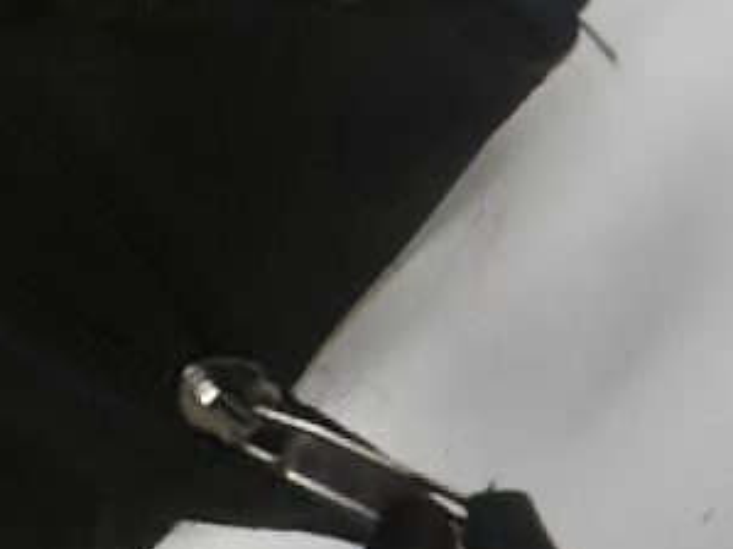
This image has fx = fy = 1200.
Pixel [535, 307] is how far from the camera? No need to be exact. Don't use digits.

twelve inches

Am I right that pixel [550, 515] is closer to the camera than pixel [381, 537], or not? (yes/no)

no

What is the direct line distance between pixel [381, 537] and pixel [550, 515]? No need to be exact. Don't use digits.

eight inches

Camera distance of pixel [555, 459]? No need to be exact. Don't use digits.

twelve inches

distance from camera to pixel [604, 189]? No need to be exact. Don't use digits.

twelve inches

